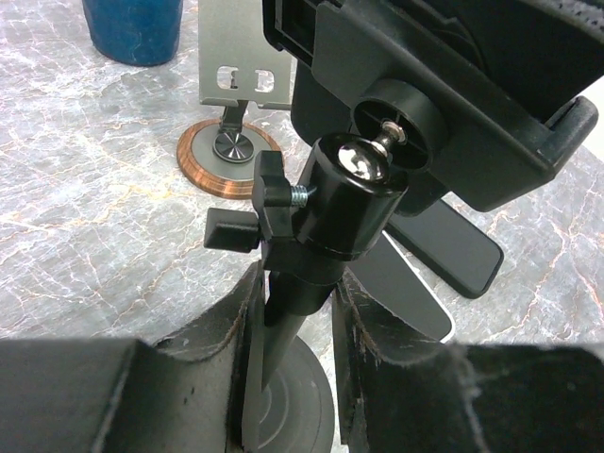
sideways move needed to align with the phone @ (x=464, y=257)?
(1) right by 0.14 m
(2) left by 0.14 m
(1)
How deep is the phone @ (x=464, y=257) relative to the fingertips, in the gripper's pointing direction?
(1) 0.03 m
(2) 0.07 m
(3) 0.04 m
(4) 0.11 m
(4)
